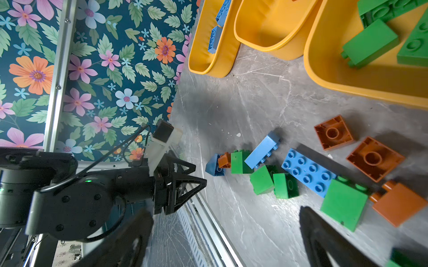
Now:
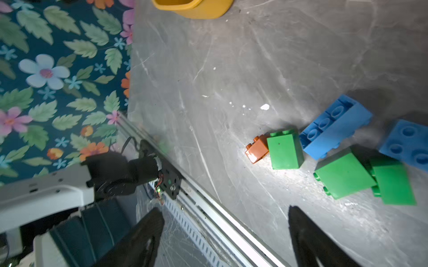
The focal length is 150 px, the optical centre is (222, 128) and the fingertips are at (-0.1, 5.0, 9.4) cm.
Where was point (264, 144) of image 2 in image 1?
[227, 157]
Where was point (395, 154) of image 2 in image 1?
[285, 168]
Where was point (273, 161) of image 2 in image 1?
[232, 168]
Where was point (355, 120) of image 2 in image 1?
[267, 145]
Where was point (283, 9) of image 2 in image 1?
[253, 78]
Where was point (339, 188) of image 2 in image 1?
[258, 187]
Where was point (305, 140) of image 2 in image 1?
[246, 156]
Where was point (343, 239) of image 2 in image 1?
[269, 232]
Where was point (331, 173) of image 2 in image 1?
[255, 177]
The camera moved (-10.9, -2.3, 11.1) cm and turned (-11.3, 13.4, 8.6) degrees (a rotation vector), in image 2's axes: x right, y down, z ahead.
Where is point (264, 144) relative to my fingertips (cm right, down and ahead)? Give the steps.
Match in image 1: (227, 157)
Lens distortion: small
Without the rotation = (227, 157) rotated by (11.3, -13.4, -8.6) degrees = (194, 129)
Disparity in x = 194 − 264 = -70 px
Pixels from centre = 194 − 222 = -28 px
Depth = (focal length × move right − pixels from centre × move ahead) ÷ disparity = (150 × (-10.9) − (-28) × 11.1) ÷ (-70) = (-1635 − (-310.8)) ÷ (-70) = -1324.2 ÷ (-70) = 18.9 cm
Right of the camera = (x − centre x) × depth ÷ focal length = (264 − 222) × 18.9 ÷ 150 = 5.3 cm
Down from the camera = (y − centre y) × depth ÷ focal length = (144 − 128) × 18.9 ÷ 150 = 2.0 cm
From the fingertips = (right, down, depth) − fingertips = (5.3, 2.0, 18.9) − (-0.1, 5.0, 9.4) = (5.4, -3.0, 9.5) cm
If I closed now, would that point be between the fingertips? no
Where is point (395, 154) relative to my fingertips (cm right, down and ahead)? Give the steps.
Match in image 1: (285, 168)
Lens distortion: small
Without the rotation = (285, 168) rotated by (11.3, -13.4, -8.6) degrees = (248, 130)
Disparity in x = 248 − 395 = -147 px
Pixels from centre = 248 − 222 = 26 px
Depth = (focal length × move right − pixels from centre × move ahead) ÷ disparity = (150 × (-10.9) − 26 × 11.1) ÷ (-147) = (-1635 − 288.6) ÷ (-147) = -1923.6 ÷ (-147) = 13.1 cm
Right of the camera = (x − centre x) × depth ÷ focal length = (395 − 222) × 13.1 ÷ 150 = 15.1 cm
Down from the camera = (y − centre y) × depth ÷ focal length = (154 − 128) × 13.1 ÷ 150 = 2.3 cm
From the fingertips = (right, down, depth) − fingertips = (15.1, 2.3, 13.1) − (-0.1, 5.0, 9.4) = (15.2, -2.7, 3.7) cm
If I closed now, would that point be between the fingertips? no
